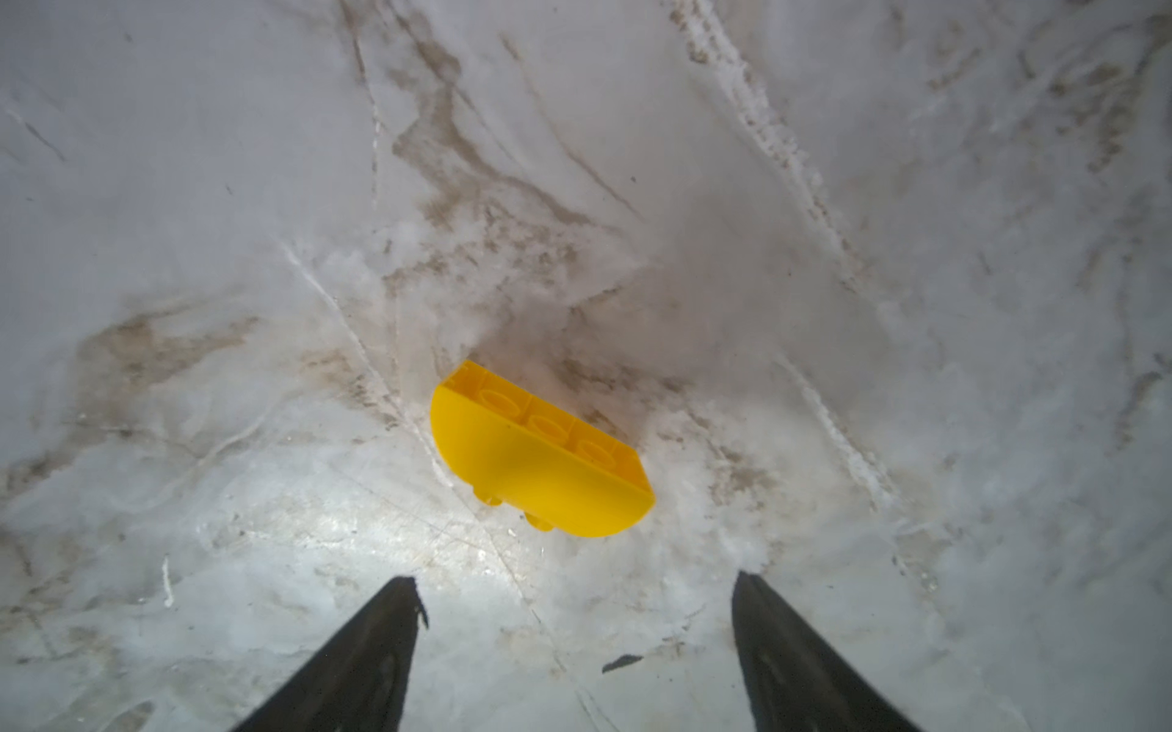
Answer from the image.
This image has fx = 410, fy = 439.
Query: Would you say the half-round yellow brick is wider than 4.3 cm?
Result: Nope
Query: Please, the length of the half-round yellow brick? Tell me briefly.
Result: It's about 6.2 cm long.
